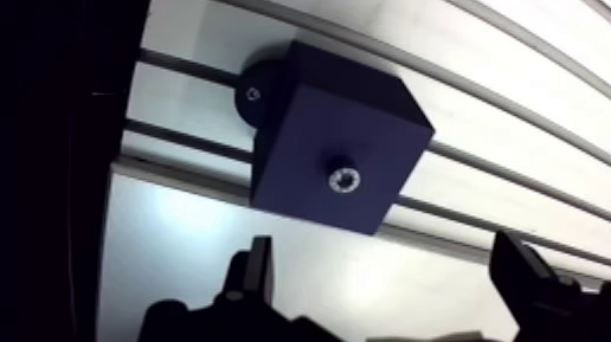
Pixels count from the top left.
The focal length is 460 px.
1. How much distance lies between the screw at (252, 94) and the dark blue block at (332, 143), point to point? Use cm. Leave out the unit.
7.1
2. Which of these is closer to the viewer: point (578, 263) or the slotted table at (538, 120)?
slotted table at (538, 120)
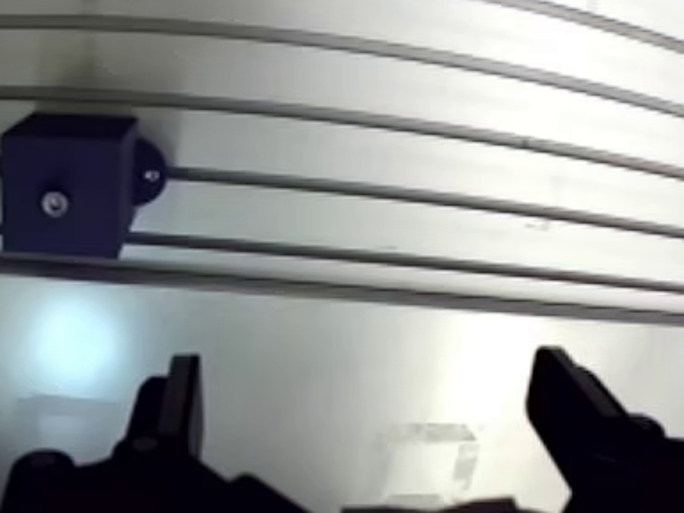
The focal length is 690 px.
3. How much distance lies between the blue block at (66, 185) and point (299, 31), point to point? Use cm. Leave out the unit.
18.1
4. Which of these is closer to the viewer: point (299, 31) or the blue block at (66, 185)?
blue block at (66, 185)
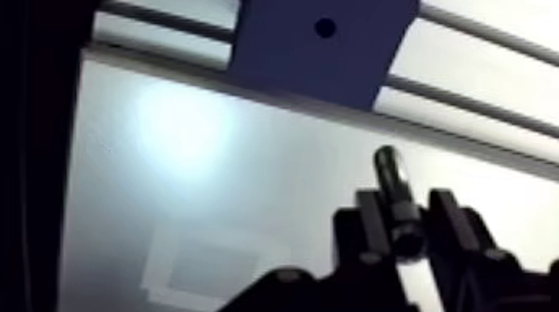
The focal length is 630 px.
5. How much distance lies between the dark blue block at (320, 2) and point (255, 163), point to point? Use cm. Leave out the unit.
15.2
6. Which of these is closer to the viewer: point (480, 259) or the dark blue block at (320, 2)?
point (480, 259)
